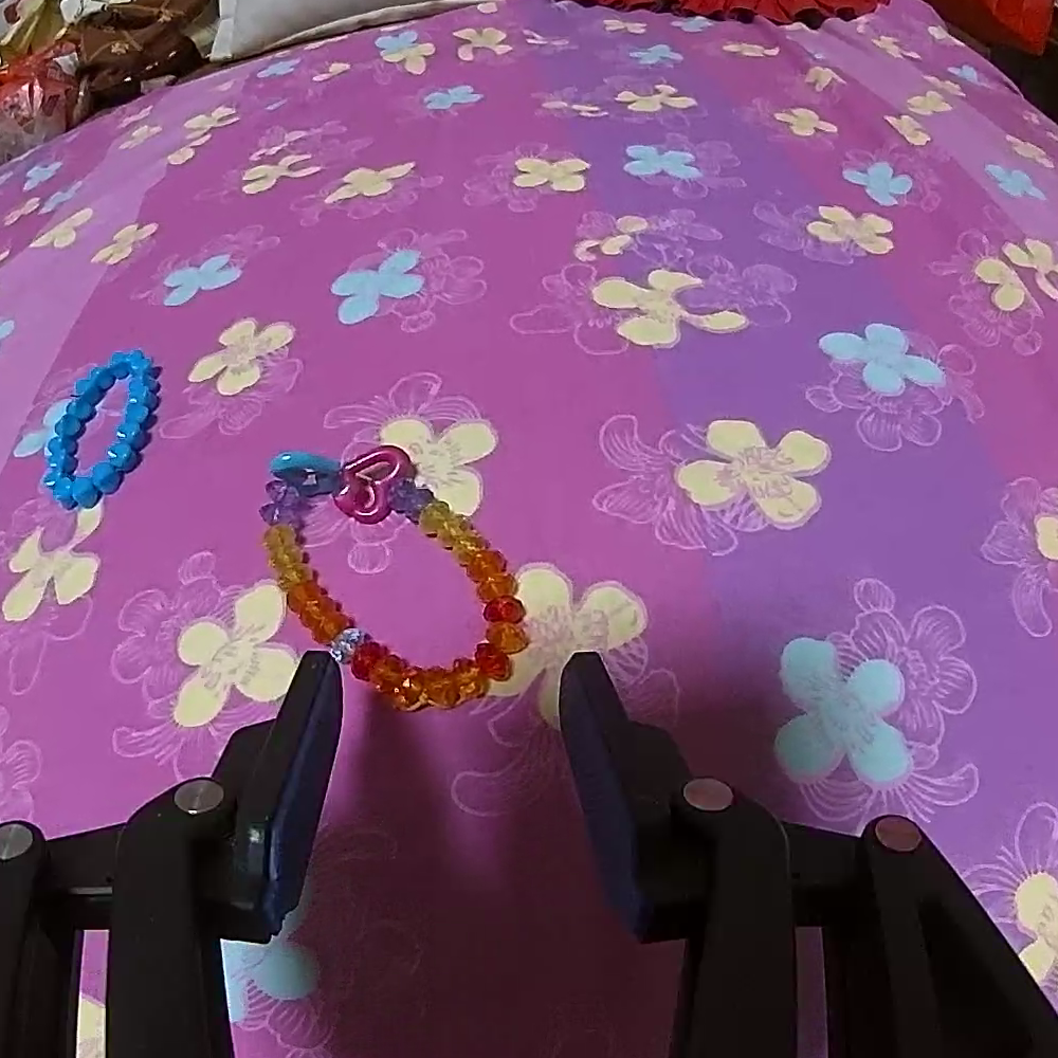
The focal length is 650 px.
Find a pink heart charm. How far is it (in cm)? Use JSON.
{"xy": [366, 478], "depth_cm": 18.3}
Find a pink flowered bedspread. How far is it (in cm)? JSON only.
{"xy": [831, 402], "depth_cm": 17.2}
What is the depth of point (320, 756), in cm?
10.0
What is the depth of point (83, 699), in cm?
16.4
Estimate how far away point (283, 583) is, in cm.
17.0
